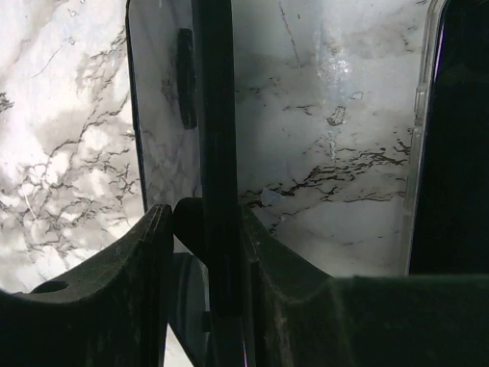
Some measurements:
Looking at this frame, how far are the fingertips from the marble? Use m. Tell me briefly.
The marble is located 0.168 metres from the end effector's fingertips.
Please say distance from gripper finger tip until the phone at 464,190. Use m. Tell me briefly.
Measured from the fingertips, the phone at 464,190 is 0.088 metres away.
